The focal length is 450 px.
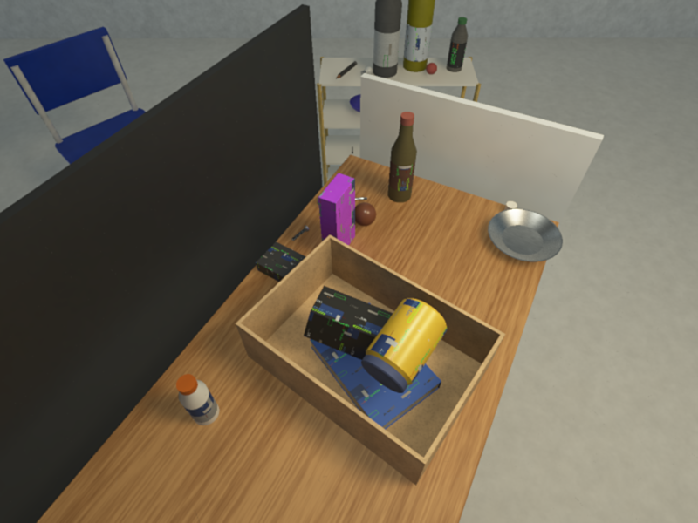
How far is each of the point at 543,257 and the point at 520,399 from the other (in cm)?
96.7

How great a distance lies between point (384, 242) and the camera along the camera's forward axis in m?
1.050

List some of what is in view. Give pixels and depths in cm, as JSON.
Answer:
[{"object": "jar", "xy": [404, 344], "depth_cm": 68.6}, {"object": "bottle", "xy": [197, 400], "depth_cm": 71.6}, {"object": "box", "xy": [278, 261], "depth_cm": 97.9}]

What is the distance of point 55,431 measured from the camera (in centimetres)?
80.3

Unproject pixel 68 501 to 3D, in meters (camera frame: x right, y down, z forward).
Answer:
(-0.443, 0.380, 0.710)

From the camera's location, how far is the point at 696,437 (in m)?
1.657

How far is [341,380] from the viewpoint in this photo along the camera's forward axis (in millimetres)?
800

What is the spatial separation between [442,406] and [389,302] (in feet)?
0.743

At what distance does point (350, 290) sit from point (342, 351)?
0.183 metres

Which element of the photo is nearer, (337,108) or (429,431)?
(429,431)

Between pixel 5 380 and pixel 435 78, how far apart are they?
1.494 meters

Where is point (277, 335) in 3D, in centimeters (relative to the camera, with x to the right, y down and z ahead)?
(-14.1, 14.7, 89.3)

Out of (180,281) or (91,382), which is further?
(180,281)

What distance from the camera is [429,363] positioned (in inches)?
33.53

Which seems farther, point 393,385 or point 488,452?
point 488,452

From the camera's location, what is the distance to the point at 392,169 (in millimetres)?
1071

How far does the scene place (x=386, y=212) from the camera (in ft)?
3.656

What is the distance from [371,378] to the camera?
2.630 ft
